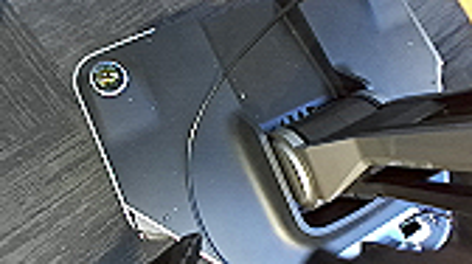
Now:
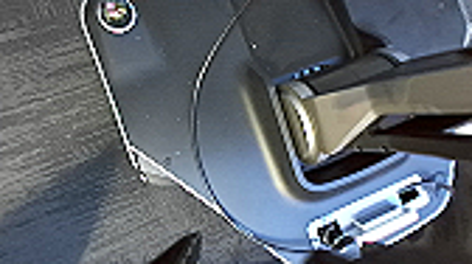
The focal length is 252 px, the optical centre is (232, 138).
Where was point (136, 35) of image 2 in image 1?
[128, 96]
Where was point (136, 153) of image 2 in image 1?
[132, 212]
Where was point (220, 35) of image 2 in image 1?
[209, 89]
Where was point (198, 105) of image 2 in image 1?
[192, 158]
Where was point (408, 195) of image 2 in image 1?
[409, 229]
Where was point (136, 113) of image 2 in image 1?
[131, 172]
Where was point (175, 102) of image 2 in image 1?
[170, 157]
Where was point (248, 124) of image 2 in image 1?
[243, 173]
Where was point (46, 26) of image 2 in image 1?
[38, 87]
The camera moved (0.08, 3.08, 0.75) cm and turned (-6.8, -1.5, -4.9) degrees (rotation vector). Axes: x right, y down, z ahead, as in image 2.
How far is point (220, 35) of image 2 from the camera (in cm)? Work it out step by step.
Same point in image 1: (209, 89)
Lens distortion: small
Corrected for the turn = (209, 89) rotated by (6.8, 1.5, 4.9) degrees = (221, 56)
Disparity in y = 56 - 35 = 21 px
Pixels from centre = 56 - 138 = -82 px
Depth = (focal length * move down - pixels from centre * move ahead) / disparity = (252 * 3.08 - (-82) * 0.75) / 21 = (776.16 - (-61.5)) / 21 = 837.66 / 21 = 39.9 cm
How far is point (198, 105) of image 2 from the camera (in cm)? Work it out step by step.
Same point in image 1: (192, 158)
Lens distortion: small
Corrected for the turn = (192, 158) rotated by (6.8, 1.5, 4.9) degrees = (199, 125)
Disparity in y = 125 - 105 = 20 px
Pixels from centre = 125 - 138 = -13 px
Depth = (focal length * move down - pixels from centre * move ahead) / disparity = (252 * 3.08 - (-13) * 0.75) / 20 = (776.16 - (-9.75)) / 20 = 785.91 / 20 = 39.3 cm
